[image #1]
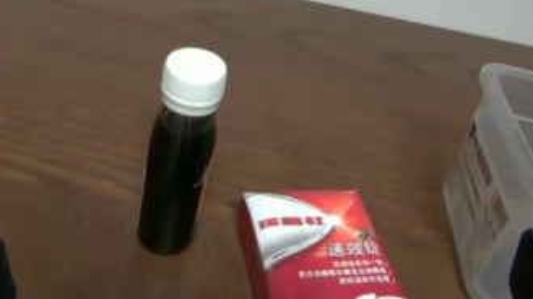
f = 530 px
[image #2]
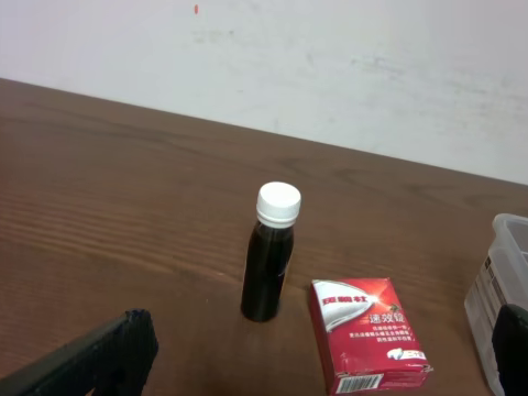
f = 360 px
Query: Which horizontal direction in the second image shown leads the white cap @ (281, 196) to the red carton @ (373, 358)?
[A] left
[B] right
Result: B
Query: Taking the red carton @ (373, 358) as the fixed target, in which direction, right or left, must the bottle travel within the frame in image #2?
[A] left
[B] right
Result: B
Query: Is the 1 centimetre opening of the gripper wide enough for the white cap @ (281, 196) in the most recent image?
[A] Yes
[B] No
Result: B
